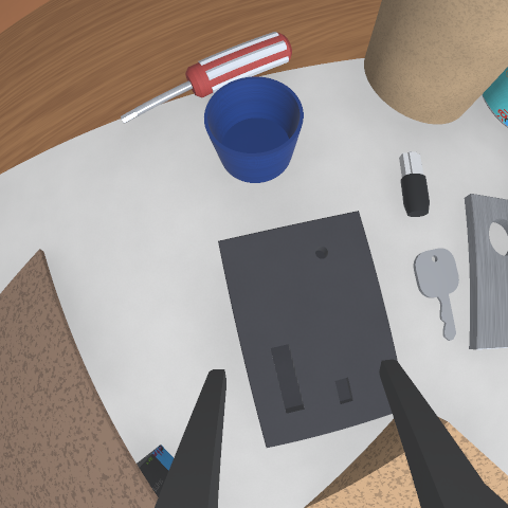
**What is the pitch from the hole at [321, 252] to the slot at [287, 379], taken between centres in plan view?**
59 millimeters

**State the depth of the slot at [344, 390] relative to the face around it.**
5 millimeters

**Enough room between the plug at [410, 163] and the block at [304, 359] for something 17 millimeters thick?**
yes

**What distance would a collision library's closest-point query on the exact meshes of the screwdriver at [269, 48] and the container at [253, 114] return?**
23 millimeters

